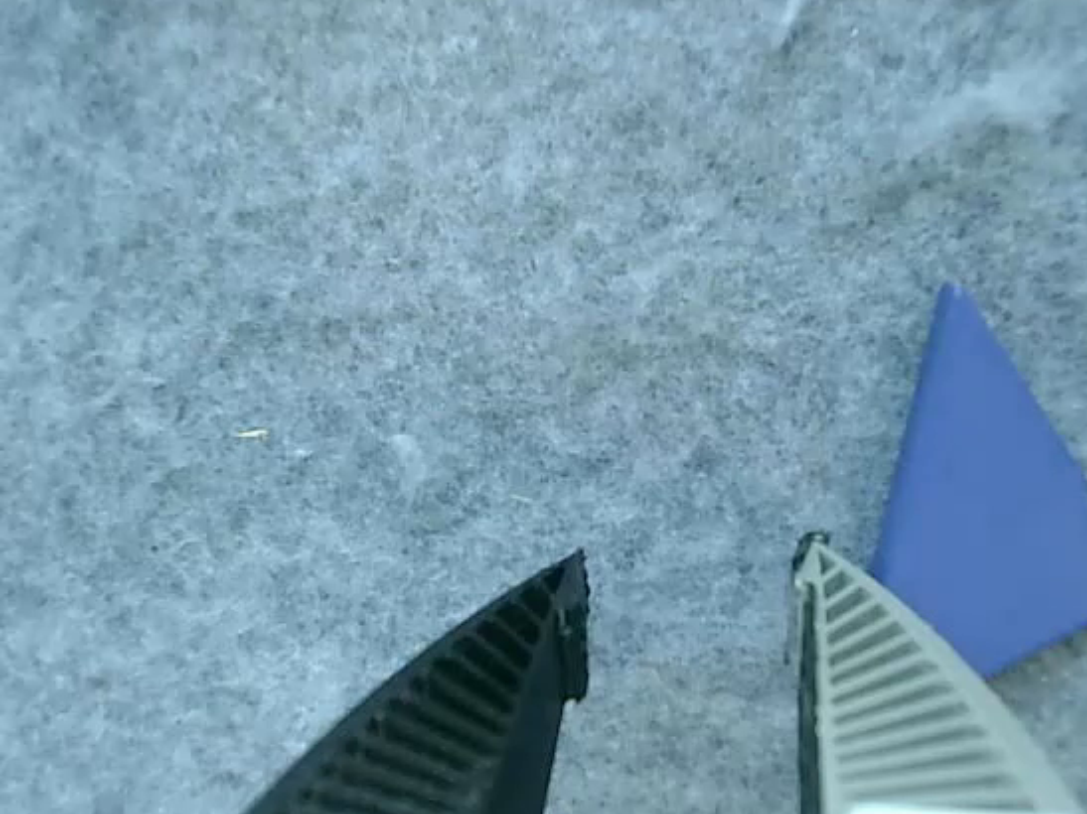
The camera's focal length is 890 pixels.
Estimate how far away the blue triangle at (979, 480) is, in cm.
11.1
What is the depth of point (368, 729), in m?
0.089
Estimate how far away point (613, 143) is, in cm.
12.3
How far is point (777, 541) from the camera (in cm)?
13.0
